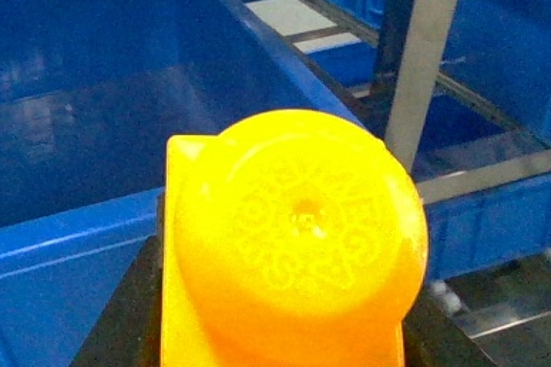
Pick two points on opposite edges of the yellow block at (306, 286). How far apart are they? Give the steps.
Physical size ≈ 3.0 cm
Edges: (163, 281), (419, 291)
Apparent size = √((419 - 163)² + (291 - 281)²) = 256 px
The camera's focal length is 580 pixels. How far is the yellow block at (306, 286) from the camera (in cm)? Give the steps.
Distance = focal length × physical size / apparent size = 580 × 3.0 / 256 = 6.8 cm
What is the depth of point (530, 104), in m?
0.594
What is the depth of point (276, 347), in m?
0.068
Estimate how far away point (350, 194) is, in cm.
6.6
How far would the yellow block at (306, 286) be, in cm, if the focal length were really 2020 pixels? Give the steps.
Distance = focal length × physical size / apparent size = 2020 × 3.0 / 256 = 23.7 cm
